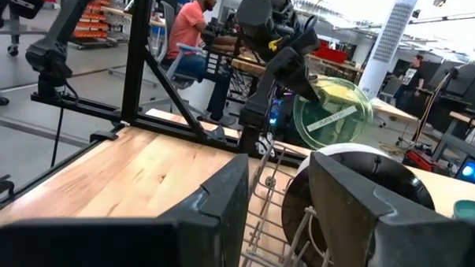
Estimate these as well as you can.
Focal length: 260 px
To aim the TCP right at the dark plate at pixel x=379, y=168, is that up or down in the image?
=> Down
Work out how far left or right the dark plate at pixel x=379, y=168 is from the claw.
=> Right: 17.6 centimeters
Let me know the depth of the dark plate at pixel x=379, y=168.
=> 37.0 centimeters
